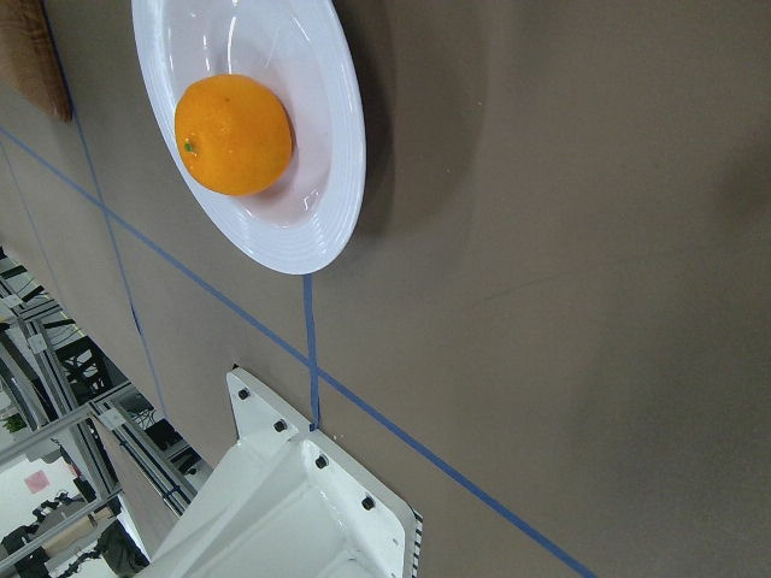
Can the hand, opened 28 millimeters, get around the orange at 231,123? No.
